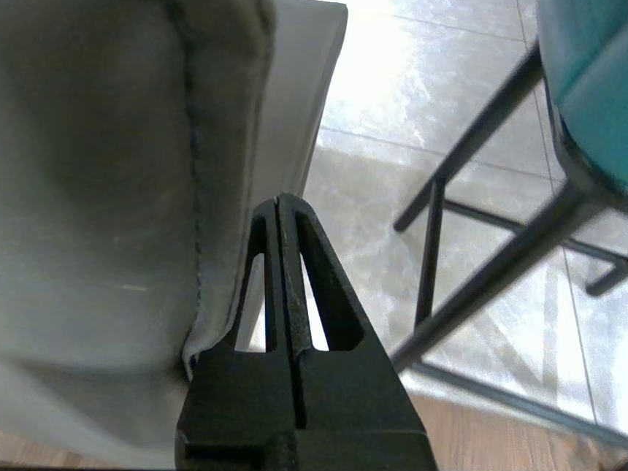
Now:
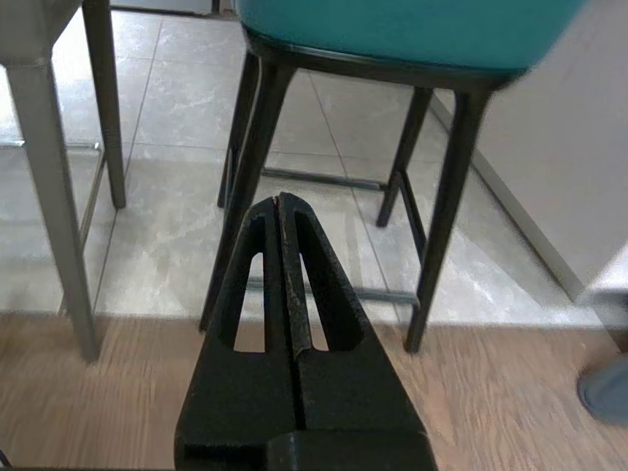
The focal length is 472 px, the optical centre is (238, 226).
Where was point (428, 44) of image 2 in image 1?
out of view
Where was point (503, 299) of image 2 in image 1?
out of view
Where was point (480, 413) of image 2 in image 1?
out of view
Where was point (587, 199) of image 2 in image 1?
out of view
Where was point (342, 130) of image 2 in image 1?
hidden
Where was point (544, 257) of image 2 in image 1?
out of view
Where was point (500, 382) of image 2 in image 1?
out of view
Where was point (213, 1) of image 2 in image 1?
out of view
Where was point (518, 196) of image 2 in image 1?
out of view
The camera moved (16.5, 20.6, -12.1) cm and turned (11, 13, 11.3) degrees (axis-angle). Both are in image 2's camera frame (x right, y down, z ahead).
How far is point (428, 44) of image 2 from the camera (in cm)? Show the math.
Same point in image 1: out of view, so can't triangulate
Depth ≈ 50.1 cm
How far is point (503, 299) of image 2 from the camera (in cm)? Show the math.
Same point in image 1: out of view, so can't triangulate
Depth ≈ 101.4 cm
